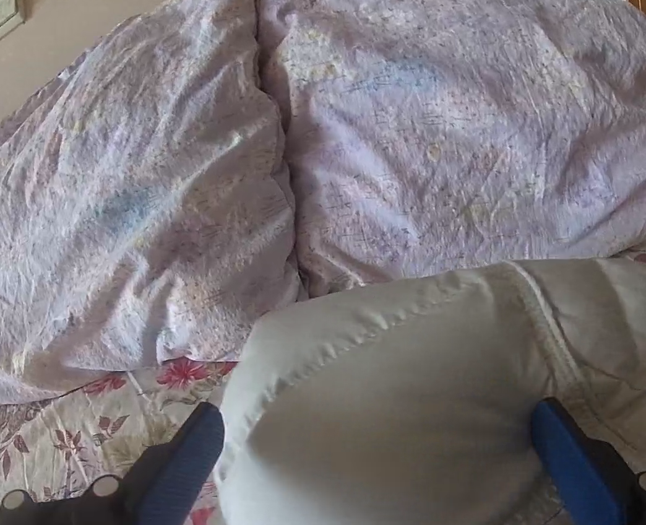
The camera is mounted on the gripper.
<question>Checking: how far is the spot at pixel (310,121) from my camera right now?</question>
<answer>32.5cm</answer>
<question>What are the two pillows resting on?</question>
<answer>A floral-patterned sheet</answer>
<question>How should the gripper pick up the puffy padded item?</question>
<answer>Pinch a fold of fabric gently</answer>
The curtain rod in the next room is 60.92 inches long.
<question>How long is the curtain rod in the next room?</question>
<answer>60.92 inches</answer>
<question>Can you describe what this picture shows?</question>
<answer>A gripper with blue pads is at a puffy, pale padded item on a bed with a floral sheet and two pale lilac patterned pillows.</answer>
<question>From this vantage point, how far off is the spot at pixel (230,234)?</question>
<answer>30.5cm</answer>
